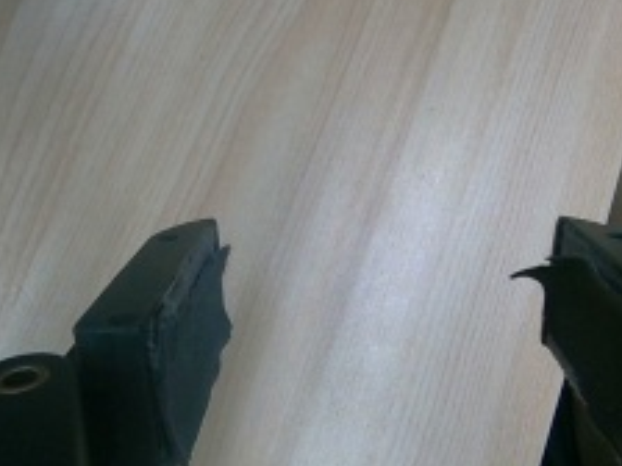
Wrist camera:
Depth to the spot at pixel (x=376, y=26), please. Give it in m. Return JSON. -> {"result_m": 0.21}
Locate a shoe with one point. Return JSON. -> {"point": null}
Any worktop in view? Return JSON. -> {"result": true}
